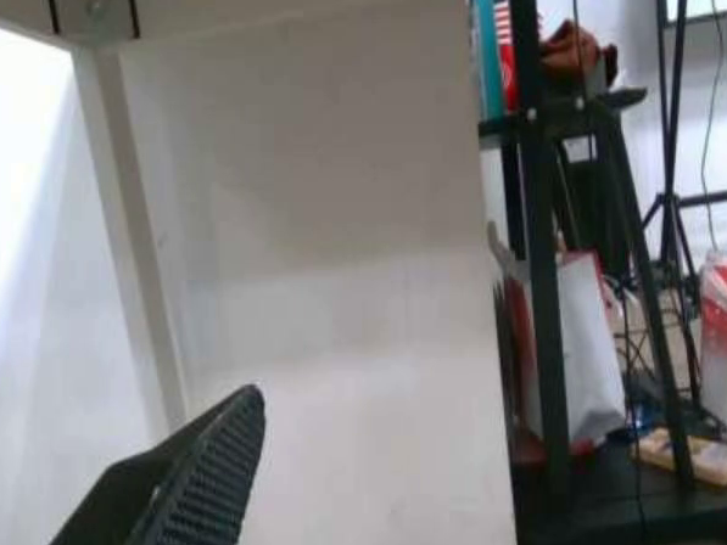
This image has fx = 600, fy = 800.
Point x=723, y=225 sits 105.4 inches from the camera.
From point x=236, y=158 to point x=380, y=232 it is 8.2 inches.
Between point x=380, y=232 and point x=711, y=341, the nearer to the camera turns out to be point x=380, y=232.
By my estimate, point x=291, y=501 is 35.3 inches from the camera.
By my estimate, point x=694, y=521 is 33.3 inches from the camera.
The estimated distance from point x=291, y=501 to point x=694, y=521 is 24.6 inches.
